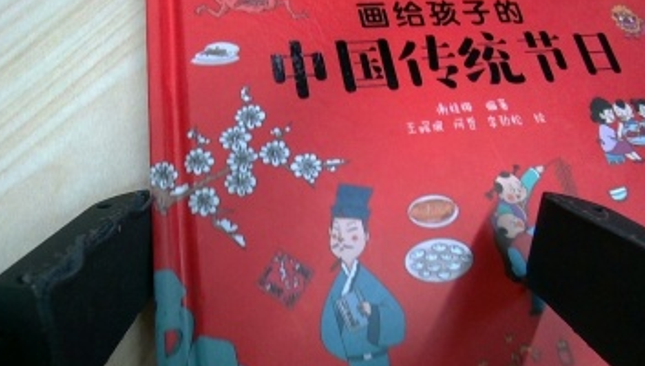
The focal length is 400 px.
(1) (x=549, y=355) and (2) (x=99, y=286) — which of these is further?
(1) (x=549, y=355)

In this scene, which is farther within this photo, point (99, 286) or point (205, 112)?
point (205, 112)

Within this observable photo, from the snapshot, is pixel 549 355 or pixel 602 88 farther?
pixel 602 88

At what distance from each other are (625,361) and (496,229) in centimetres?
3.4

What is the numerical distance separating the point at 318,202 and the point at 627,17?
11.7 cm

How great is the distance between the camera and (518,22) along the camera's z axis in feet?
0.384

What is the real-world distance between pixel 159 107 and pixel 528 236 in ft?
0.303

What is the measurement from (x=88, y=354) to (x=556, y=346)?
0.301 ft

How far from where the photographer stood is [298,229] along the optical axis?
88 mm

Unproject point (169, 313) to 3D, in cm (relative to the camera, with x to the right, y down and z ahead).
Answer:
(-3.1, 2.6, 7.8)

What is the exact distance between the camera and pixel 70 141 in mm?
102

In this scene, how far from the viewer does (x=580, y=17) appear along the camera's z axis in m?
0.123

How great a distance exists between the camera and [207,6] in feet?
0.337

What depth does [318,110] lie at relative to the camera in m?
0.097

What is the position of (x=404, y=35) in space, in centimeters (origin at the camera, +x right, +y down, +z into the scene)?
(2.2, -4.0, 10.8)

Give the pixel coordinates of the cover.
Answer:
(395,143)

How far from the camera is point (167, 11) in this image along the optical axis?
0.330 ft

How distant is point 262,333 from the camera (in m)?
0.080
